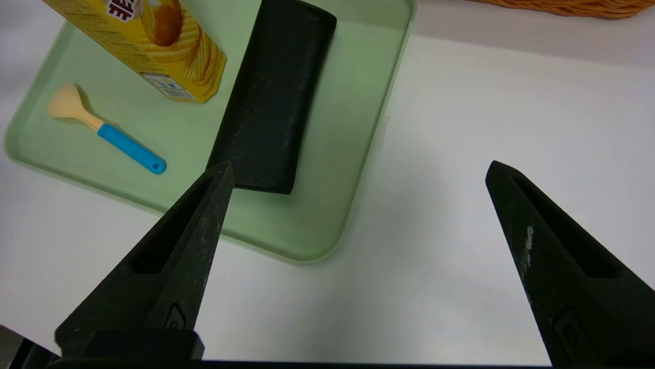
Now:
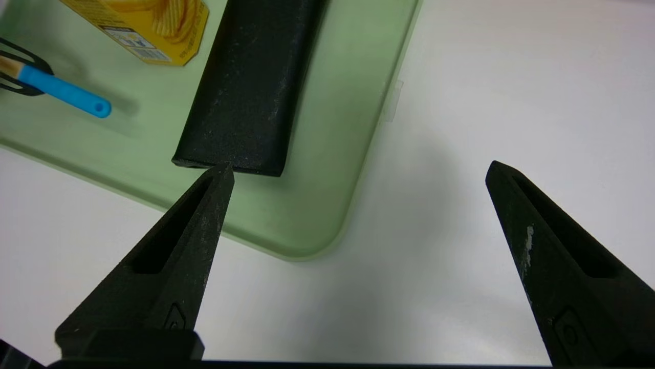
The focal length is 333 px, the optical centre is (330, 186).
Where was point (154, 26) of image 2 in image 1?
[185, 72]
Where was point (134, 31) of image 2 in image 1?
[169, 76]
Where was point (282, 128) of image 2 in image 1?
[291, 155]
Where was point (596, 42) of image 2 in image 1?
[539, 87]
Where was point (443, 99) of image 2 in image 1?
[422, 131]
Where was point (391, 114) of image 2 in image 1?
[380, 142]
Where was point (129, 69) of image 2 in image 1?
[157, 105]
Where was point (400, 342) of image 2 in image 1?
[391, 331]
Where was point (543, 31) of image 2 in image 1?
[499, 77]
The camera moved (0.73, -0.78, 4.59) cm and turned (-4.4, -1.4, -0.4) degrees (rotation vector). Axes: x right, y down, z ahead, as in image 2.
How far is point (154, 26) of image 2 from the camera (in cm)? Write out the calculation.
Same point in image 1: (185, 72)
Lens distortion: small
Corrected for the turn = (185, 72) rotated by (4.4, 1.4, 0.4) degrees = (191, 43)
Shift in x = 191 - 154 = 37 px
Pixels from centre = 191 - 330 = -139 px
Depth = (focal length * move right - pixels from centre * move ahead) / shift = (333 * 0.73 - (-139) * 4.59) / 37 = (243.09 - (-638.01)) / 37 = 881.1 / 37 = 23.8 cm
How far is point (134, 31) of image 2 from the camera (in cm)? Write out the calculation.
Same point in image 1: (169, 76)
Lens distortion: small
Corrected for the turn = (169, 76) rotated by (4.4, 1.4, 0.4) degrees = (175, 47)
Shift in x = 175 - 134 = 41 px
Pixels from centre = 175 - 330 = -155 px
Depth = (focal length * move right - pixels from centre * move ahead) / shift = (333 * 0.73 - (-155) * 4.59) / 41 = (243.09 - (-711.45)) / 41 = 954.54 / 41 = 23.3 cm
